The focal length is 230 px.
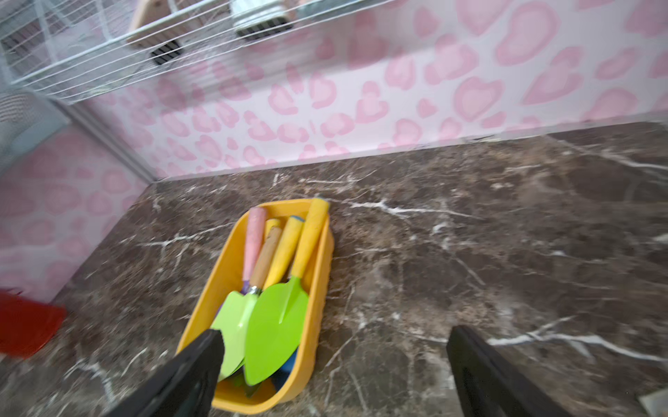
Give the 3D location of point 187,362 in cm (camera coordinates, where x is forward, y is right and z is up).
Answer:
(7.3, -4.5, -4.5)

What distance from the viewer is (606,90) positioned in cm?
35.6

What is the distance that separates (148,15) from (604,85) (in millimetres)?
632

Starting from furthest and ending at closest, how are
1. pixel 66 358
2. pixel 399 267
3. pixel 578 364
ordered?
pixel 66 358
pixel 399 267
pixel 578 364

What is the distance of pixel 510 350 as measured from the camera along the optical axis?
0.768 feet

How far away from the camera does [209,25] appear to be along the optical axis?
0.871 ft

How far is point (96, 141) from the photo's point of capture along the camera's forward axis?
25.25 inches

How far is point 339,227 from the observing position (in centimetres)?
39.5

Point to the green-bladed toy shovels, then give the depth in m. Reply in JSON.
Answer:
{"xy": [235, 317], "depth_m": 0.308}

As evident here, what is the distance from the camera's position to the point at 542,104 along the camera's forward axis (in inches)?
15.21

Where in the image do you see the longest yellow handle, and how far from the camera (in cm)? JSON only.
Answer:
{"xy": [311, 231], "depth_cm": 31.3}

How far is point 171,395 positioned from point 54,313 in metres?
0.669

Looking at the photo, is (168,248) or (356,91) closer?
(356,91)

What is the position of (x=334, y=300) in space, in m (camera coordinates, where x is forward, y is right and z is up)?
(0.324, 0.005, -0.117)

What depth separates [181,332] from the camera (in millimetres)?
370

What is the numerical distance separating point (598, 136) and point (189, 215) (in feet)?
2.529

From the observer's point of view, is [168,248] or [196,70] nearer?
[196,70]

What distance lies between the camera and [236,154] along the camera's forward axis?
61.1 centimetres

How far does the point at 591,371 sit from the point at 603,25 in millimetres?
396
